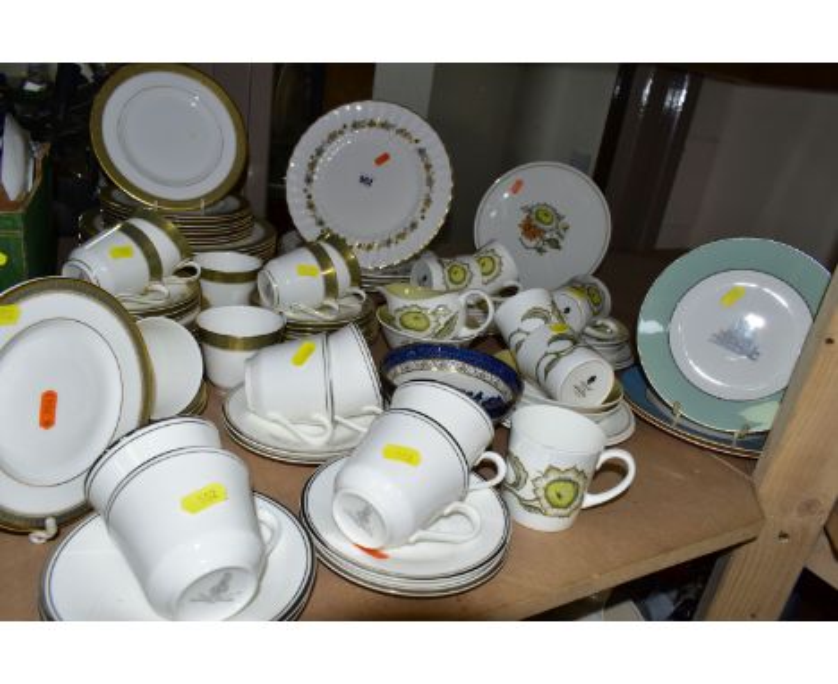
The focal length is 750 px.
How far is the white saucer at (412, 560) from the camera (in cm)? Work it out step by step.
Edge pixels: (300, 512), (506, 554)
Real size ≈ 20.2 cm
Size in pixels = √((506 − 300)² + (554 − 512)²) = 210 px
Depth = focal length × real size / size in pixels = 750 × 20.2 / 210 = 72.1 cm
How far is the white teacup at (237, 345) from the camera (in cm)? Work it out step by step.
Edge pixels: (196, 333), (283, 333)
Real size ≈ 11.5 cm
Size in pixels = 283 − 196 = 87 px
Depth = focal length × real size / size in pixels = 750 × 11.5 / 87 = 99.1 cm
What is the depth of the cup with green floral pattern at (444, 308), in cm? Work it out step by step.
Edge pixels: (385, 309), (493, 318)
Real size ≈ 15.4 cm
Size in pixels = √((493 − 385)² + (318 − 309)²) = 108 px
Depth = focal length × real size / size in pixels = 750 × 15.4 / 108 = 106.9 cm
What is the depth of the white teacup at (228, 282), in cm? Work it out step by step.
Edge pixels: (194, 261), (262, 261)
Real size ≈ 10.3 cm
Size in pixels = 262 − 194 = 68 px
Depth = focal length × real size / size in pixels = 750 × 10.3 / 68 = 113.6 cm
